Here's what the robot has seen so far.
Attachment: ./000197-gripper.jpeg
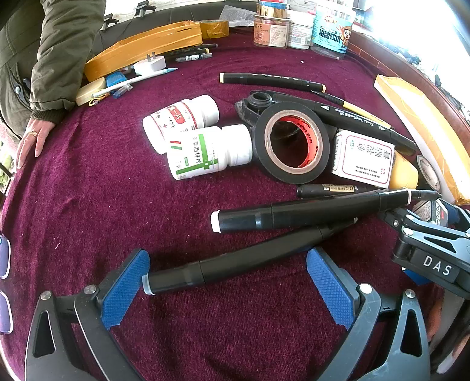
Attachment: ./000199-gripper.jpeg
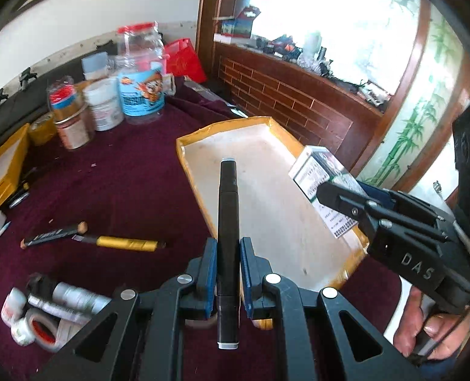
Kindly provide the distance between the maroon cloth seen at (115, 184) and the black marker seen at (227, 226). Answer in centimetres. 23.0
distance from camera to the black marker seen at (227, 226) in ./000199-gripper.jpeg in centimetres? 12.2
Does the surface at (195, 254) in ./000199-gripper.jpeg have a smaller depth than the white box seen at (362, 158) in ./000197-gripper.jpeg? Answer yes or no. No.
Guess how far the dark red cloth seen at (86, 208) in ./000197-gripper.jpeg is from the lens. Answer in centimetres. 12.1
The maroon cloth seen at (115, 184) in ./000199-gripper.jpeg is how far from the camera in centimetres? 25.5
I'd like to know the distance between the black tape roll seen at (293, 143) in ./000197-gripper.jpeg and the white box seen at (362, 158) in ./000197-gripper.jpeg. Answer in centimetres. 6.5
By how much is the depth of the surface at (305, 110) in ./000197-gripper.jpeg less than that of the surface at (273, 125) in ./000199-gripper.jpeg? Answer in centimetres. 21.6
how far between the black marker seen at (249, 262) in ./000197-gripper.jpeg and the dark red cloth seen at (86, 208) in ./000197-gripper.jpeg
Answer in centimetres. 13.9
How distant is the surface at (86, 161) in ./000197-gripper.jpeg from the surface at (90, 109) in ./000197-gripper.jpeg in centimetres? 12.7
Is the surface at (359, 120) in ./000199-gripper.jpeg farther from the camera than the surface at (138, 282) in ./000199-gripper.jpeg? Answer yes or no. Yes.
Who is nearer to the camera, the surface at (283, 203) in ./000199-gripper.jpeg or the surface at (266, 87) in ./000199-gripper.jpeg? surface at (283, 203) in ./000199-gripper.jpeg
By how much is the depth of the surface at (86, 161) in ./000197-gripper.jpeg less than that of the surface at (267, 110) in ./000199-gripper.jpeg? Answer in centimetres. 81.1
